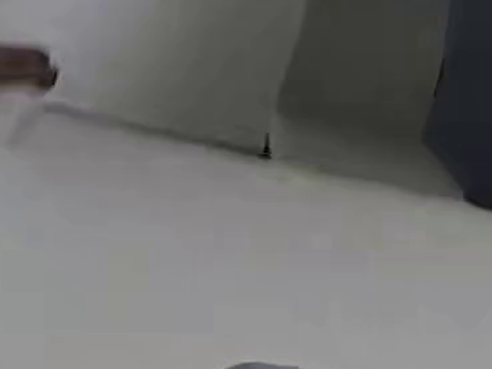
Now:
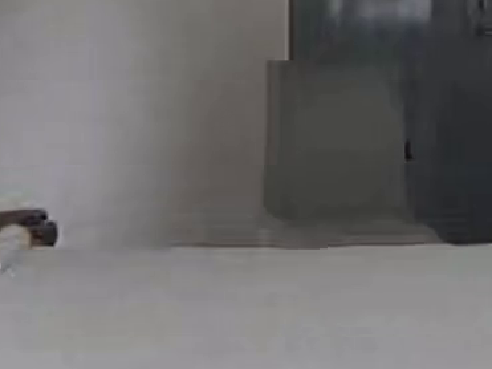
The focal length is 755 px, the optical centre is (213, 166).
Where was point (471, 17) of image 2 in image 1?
out of view
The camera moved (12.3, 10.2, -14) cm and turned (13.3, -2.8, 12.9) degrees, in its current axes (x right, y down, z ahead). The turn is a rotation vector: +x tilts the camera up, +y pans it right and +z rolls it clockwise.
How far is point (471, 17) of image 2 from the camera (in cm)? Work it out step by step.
Match in image 1: out of view, so can't triangulate
Estimated depth ≈ 282.8 cm
